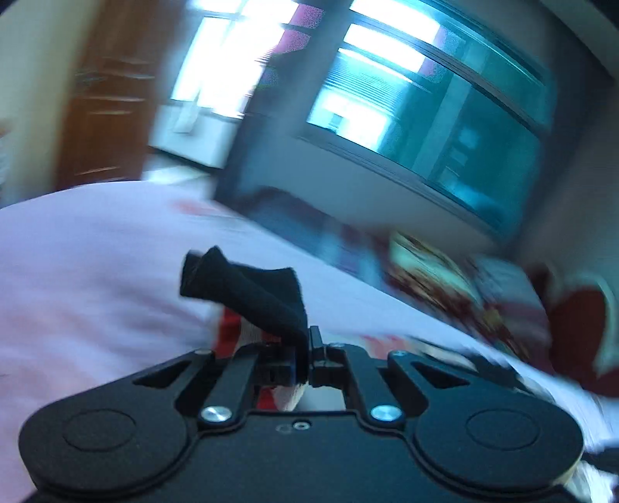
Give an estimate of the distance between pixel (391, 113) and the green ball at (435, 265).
I can't answer that: there isn't a green ball in the photo.

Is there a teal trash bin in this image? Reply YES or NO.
NO

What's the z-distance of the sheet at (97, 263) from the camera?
0.24 m

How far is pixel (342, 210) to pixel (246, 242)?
1.43 m

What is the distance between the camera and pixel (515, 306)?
1.19 m

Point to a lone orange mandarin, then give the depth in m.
This photo doesn't show any lone orange mandarin.

